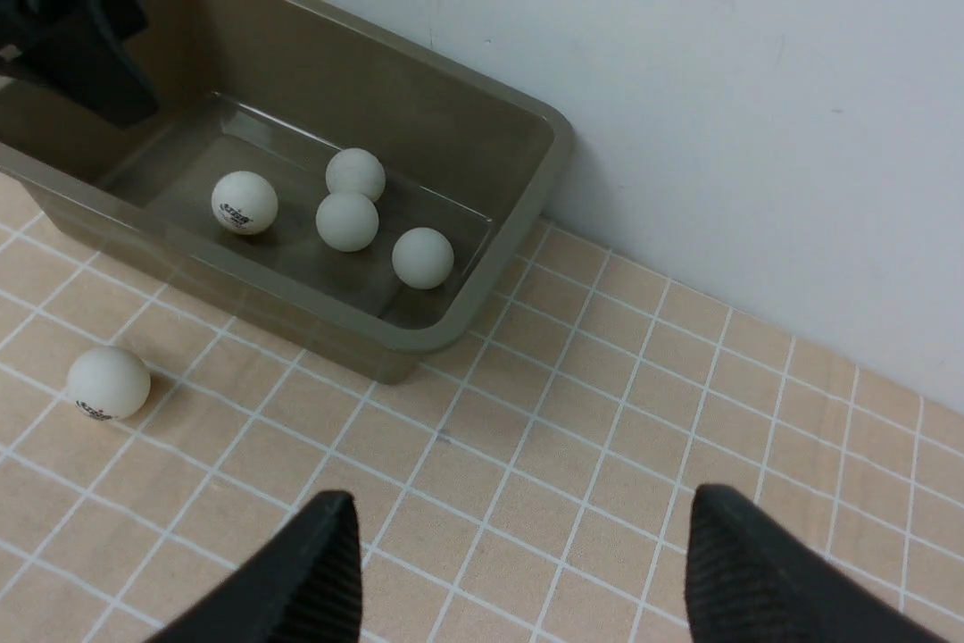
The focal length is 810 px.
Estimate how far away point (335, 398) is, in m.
0.481
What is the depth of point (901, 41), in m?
0.428
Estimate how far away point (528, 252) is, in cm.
58.4
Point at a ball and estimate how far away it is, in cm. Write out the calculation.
Pixel: (245, 202)
Endpoints: (245, 171), (245, 234)
Size in the image = 234 - 171 = 63 px
Physical size ≈ 4.0 cm
Distance from the camera = focal length · physical size / size in the image = 810 · 4.0 / 63 = 51.4 cm
